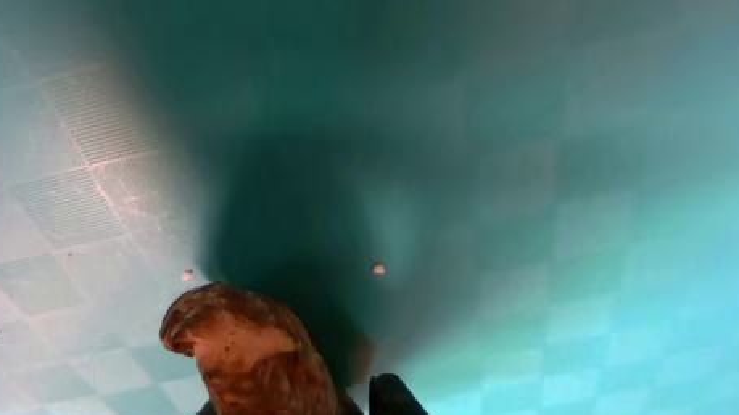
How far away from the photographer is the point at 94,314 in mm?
84

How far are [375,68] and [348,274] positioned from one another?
1.42 inches

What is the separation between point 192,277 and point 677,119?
0.076 meters

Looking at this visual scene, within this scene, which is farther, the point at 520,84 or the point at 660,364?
the point at 660,364

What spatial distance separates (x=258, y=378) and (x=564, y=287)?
58 millimetres

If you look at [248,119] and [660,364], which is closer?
[248,119]

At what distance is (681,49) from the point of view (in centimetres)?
7.1

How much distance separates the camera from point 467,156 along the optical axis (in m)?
0.076

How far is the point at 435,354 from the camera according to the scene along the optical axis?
105 millimetres

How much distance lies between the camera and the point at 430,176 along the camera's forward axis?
7.7 cm

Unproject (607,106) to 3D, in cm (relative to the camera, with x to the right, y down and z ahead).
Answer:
(3.2, -1.4, 7.4)

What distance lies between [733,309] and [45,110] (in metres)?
0.126

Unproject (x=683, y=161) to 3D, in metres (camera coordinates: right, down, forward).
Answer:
(0.047, -0.007, 0.083)

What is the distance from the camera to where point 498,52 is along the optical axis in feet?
0.219

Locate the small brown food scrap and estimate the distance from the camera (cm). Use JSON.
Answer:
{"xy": [261, 380], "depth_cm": 7.0}

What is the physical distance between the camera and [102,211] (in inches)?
2.83

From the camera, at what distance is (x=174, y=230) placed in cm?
7.6

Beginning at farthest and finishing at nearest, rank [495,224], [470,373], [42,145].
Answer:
[470,373] > [495,224] > [42,145]
